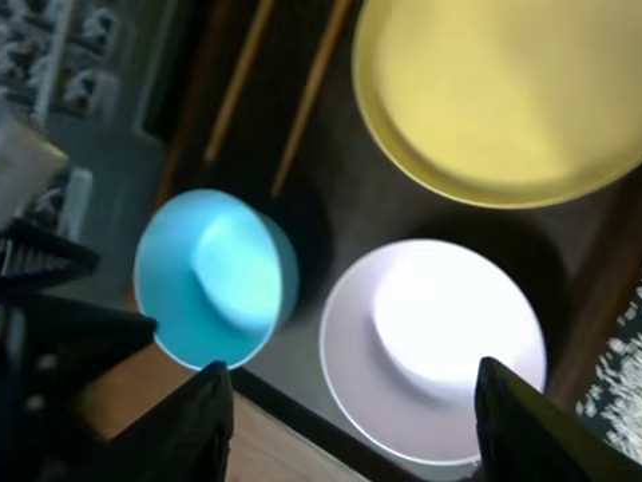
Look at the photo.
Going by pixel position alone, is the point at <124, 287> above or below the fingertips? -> In the photo, the point at <124, 287> is above the fingertips.
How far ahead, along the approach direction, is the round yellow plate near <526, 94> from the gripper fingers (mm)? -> 196 mm in the pointing direction.
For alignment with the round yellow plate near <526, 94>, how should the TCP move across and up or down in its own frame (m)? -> It's 0.105 m to the right and 0.043 m up.
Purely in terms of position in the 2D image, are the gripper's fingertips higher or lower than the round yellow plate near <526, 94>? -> The gripper's fingertips are lower in the 2D image.
